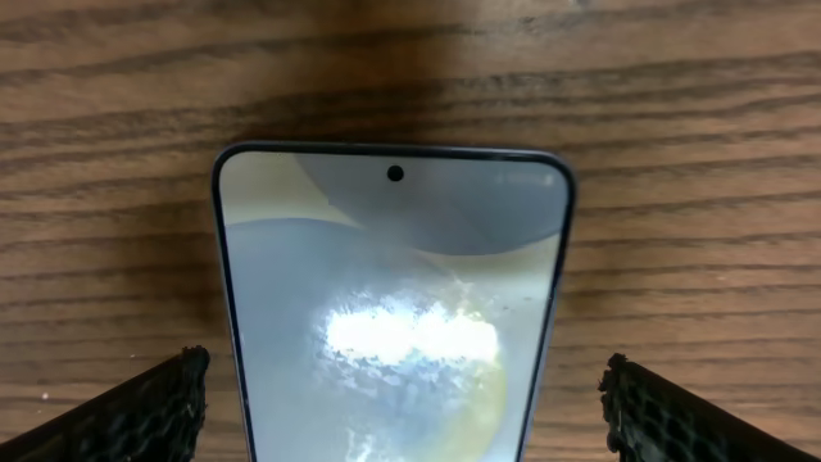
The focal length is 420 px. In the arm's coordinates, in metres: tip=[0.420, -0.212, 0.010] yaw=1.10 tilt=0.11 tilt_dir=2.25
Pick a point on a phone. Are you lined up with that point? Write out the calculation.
Phone: at (390, 295)
Spot straight below the gripper: (406, 357)
Gap right in the picture ≈ -0.004 m
Gap up in the picture ≈ 0.018 m
Picture right, in the arm's axes = (cos(yaw), sin(yaw)) = (cos(1.10), sin(1.10)) = (0.454, 0.891)
Picture up, in the arm's axes = (-sin(yaw), cos(yaw)) = (-0.891, 0.454)
Move = gap right * picture right + gap up * picture up = -0.004 * (0.454, 0.891) + 0.018 * (-0.891, 0.454) = (-0.018, 0.005) m
Goal = tip + move = (0.420, -0.212) + (-0.018, 0.005) = (0.402, -0.207) m
Length of the move = sqrt((-0.018)^2 + 0.005^2) = 0.019 m
Lined up (within 0.02 m)? 0.019 < 0.02, so yes
